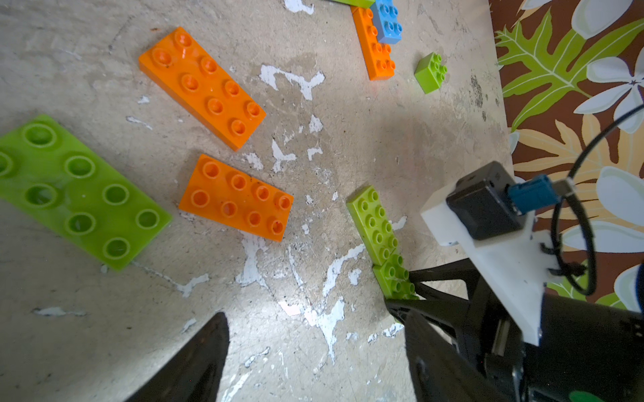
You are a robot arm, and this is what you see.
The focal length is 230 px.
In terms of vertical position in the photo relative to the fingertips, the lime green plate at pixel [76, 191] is further up.
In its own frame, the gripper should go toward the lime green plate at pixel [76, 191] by 10.4 cm to the left and 4.7 cm up.
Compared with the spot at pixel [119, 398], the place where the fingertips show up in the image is higher.
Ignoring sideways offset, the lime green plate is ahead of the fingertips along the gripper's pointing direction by 2.5 cm.
